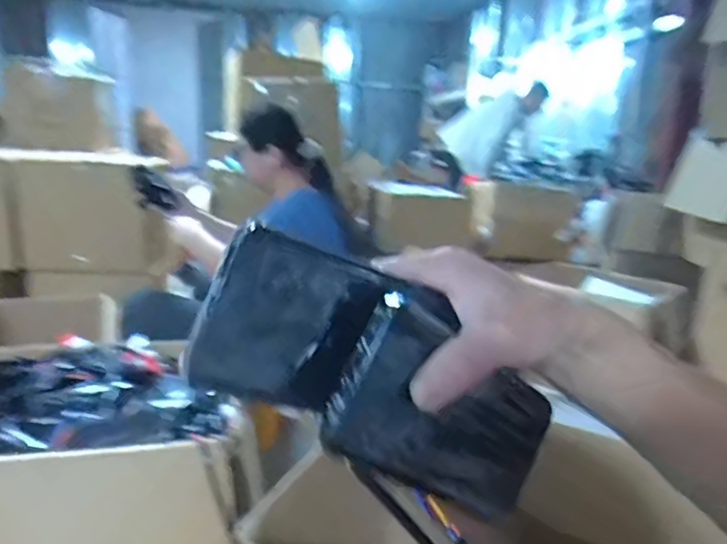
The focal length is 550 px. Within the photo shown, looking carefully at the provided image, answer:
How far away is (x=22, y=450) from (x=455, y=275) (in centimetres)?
86.5

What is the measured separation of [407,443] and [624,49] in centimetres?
265.5

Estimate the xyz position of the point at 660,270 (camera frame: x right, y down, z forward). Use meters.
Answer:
(1.244, -0.005, 2.304)

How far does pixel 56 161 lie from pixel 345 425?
77.34 inches

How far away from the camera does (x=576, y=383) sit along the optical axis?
0.38 metres

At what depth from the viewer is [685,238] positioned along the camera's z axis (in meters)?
1.58

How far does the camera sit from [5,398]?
1.04 m

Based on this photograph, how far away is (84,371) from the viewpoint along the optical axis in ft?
3.81

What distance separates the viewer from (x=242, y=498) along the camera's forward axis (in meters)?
0.91

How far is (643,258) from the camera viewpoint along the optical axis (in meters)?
2.29

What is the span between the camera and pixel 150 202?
165.4 cm

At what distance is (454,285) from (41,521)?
33.01 inches

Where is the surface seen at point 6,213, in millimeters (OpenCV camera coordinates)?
(-1226, -202, 1894)

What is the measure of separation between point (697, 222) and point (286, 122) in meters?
1.11

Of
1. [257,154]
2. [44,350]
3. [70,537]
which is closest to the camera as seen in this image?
[70,537]

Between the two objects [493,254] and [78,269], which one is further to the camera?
[493,254]

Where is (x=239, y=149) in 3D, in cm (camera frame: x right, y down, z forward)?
(-34.3, -34.1, 152.8)

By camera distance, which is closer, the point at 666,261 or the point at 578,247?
the point at 666,261

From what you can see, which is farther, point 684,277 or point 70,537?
point 684,277

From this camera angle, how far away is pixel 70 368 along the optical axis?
3.768 feet

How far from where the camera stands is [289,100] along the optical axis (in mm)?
2254

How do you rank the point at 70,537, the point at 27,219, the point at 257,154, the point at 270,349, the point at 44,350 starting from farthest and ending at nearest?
the point at 27,219, the point at 257,154, the point at 44,350, the point at 70,537, the point at 270,349

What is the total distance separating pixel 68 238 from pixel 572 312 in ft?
6.72
